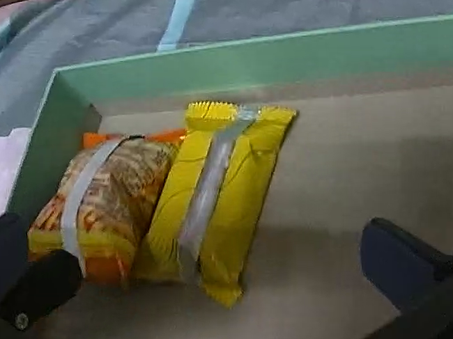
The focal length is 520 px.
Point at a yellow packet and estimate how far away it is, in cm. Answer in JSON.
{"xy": [213, 198], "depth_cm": 25.6}
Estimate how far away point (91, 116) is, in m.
0.339
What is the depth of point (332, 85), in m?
0.277
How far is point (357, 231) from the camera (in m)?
0.237
